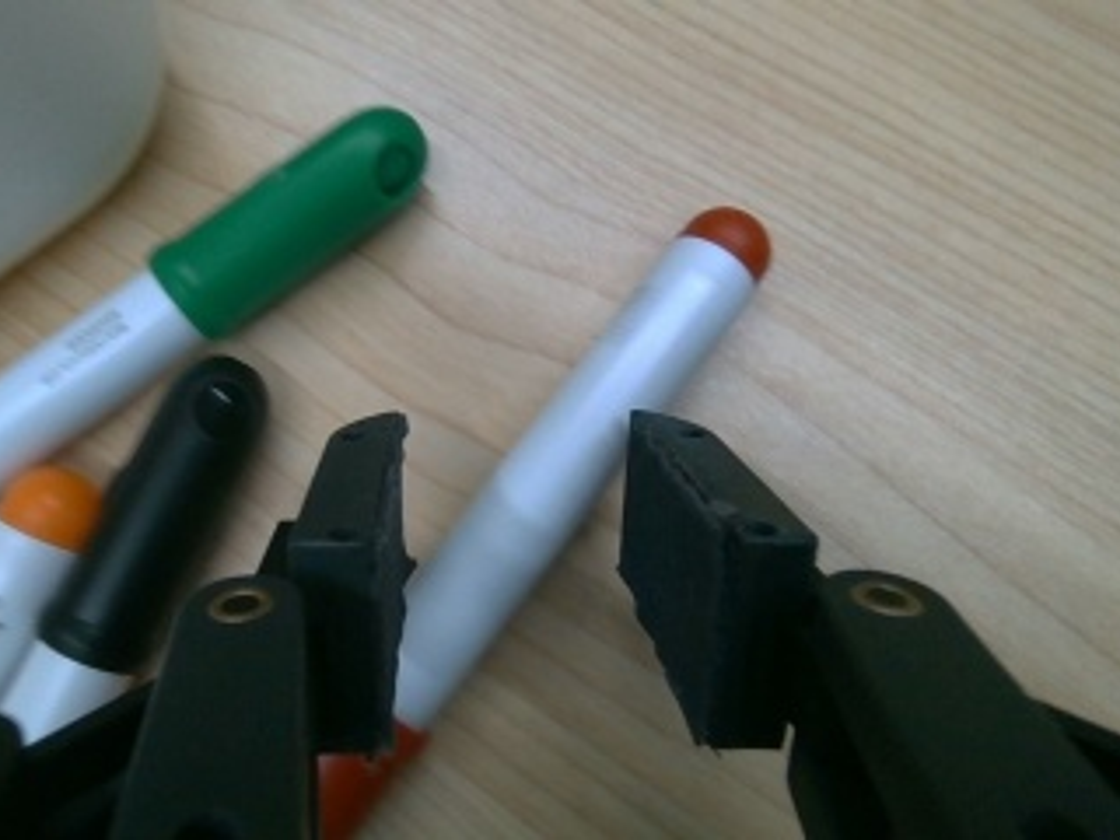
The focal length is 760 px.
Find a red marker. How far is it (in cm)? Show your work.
Pixel: (526, 516)
Edge pixels: (484, 488), (563, 545)
Span in the image = √((563 − 484)² + (545 − 488)²) = 97 px
Actual span ≈ 1.4 cm
Depth = focal length × actual span ÷ span in the image = 760 × 1.4 ÷ 97 = 11.0 cm
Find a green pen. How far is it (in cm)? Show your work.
Pixel: (320, 201)
Edge pixels: (31, 354), (84, 427)
Span in the image = √((84 − 31)² + (427 − 354)²) = 90 px
Actual span ≈ 1.3 cm
Depth = focal length × actual span ÷ span in the image = 760 × 1.3 ÷ 90 = 11.0 cm
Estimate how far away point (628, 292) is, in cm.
12.5
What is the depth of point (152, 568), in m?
0.107
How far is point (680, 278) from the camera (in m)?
0.115
